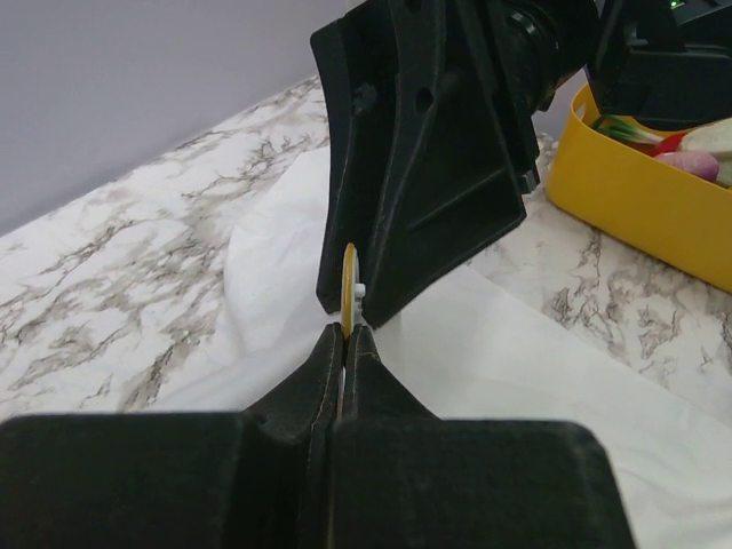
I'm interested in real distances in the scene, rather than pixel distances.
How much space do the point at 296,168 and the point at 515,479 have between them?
0.568 meters

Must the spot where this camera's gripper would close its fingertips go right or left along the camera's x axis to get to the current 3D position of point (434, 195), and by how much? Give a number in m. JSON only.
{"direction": "right", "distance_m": 0.031}

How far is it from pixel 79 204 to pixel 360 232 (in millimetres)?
442

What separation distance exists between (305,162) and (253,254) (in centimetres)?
17.0

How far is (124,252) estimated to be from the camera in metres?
0.454

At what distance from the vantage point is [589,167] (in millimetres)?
503

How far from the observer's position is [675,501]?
1.144 feet

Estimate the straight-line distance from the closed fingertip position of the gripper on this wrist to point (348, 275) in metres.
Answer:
0.022

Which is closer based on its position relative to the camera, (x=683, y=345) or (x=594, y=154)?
(x=683, y=345)

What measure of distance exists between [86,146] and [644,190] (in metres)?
0.609

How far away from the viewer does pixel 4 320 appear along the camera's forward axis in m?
0.389

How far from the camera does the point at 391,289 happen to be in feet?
0.540

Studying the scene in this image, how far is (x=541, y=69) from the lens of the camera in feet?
0.645

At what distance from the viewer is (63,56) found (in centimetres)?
42.3

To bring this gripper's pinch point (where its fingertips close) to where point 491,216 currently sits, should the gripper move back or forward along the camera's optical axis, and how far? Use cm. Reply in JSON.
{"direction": "forward", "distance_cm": 3.6}

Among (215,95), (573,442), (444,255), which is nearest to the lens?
(573,442)

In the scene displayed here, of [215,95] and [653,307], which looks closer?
[653,307]

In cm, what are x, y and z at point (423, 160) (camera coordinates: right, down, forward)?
(2.0, -4.4, 16.6)

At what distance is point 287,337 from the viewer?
0.407 meters

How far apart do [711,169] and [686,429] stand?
0.265 metres

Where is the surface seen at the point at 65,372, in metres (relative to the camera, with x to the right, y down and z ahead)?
(-0.250, 0.076, 0.365)

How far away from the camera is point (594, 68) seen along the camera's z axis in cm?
22.3

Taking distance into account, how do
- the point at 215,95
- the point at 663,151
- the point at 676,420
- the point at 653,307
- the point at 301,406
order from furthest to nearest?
the point at 215,95 > the point at 663,151 > the point at 653,307 > the point at 676,420 > the point at 301,406

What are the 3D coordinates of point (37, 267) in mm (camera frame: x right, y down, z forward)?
(-322, -13, 430)

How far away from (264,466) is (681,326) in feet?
1.796

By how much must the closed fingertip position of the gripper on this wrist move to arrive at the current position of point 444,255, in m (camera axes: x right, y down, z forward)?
(0.036, -0.028, 0.029)
